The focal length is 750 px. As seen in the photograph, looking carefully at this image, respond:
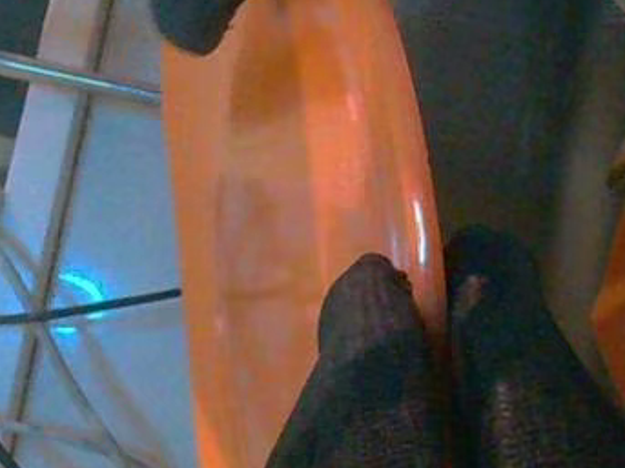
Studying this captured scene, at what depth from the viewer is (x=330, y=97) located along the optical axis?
0.512ft

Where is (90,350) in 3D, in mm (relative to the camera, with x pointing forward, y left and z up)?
(551, 160, -86)

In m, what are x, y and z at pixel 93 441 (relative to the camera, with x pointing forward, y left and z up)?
(0.535, 0.154, -0.148)

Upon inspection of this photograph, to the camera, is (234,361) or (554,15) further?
(554,15)

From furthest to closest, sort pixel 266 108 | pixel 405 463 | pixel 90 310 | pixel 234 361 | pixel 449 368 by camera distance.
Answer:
1. pixel 90 310
2. pixel 234 361
3. pixel 266 108
4. pixel 449 368
5. pixel 405 463

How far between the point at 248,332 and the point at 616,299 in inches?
8.78

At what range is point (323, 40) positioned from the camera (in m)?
0.152

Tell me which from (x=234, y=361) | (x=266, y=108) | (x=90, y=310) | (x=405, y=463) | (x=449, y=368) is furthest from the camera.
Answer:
(x=90, y=310)

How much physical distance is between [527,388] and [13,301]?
1.675 ft

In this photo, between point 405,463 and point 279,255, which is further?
point 279,255

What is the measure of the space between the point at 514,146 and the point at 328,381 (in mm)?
464

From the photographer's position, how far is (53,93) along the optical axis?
0.542 metres

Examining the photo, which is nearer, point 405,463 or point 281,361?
point 405,463

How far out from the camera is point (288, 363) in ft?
0.709

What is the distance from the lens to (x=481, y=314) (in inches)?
3.06

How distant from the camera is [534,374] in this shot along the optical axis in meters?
0.067

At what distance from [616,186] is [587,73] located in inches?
3.55

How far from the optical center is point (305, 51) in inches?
6.46

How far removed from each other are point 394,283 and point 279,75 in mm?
108

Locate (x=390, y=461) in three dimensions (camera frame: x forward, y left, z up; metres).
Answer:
(0.063, -0.007, -0.020)

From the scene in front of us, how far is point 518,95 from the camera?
513 millimetres

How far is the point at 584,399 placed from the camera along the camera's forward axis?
2.56 inches

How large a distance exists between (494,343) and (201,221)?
0.213m
